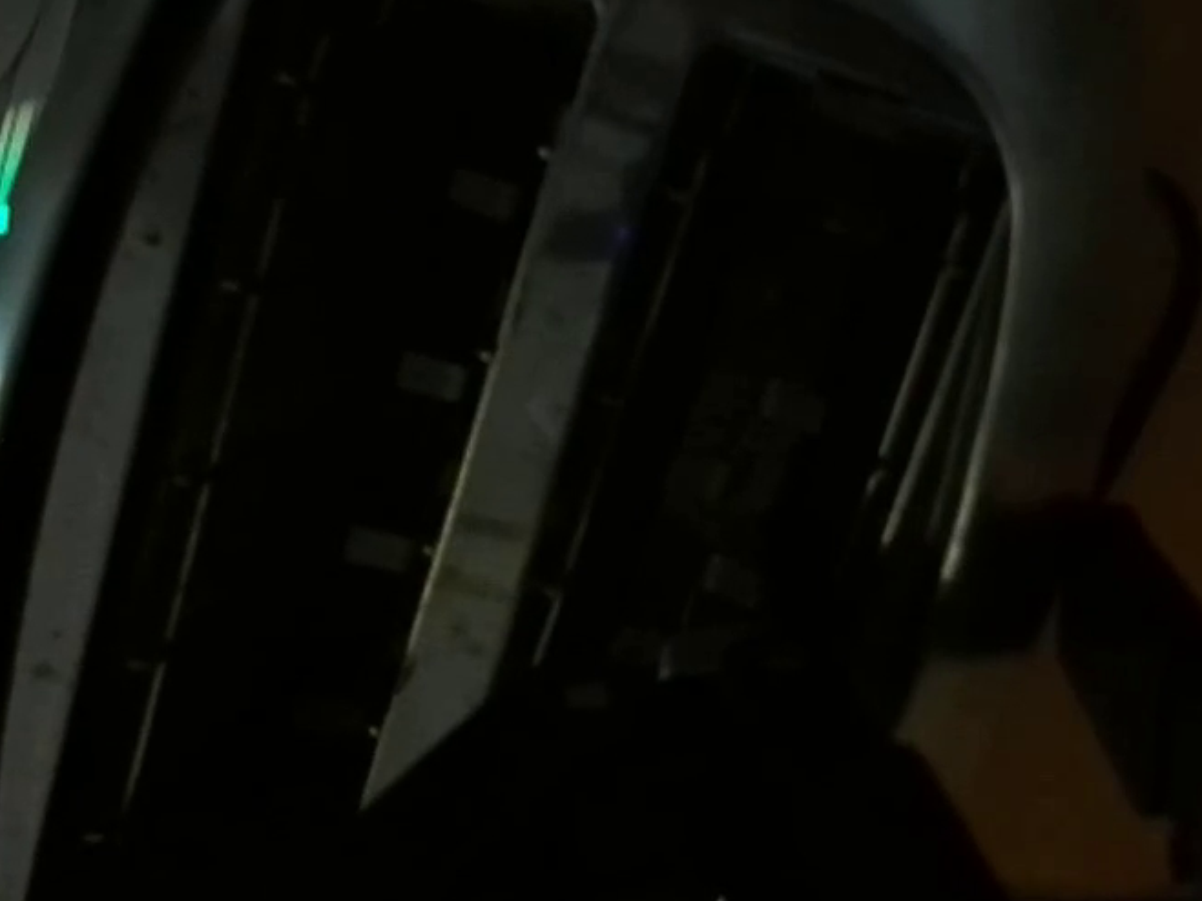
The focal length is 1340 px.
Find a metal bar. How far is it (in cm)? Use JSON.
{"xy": [619, 119], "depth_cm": 15.3}
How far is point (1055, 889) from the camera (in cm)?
34.2
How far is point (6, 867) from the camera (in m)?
0.177
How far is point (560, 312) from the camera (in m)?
0.158
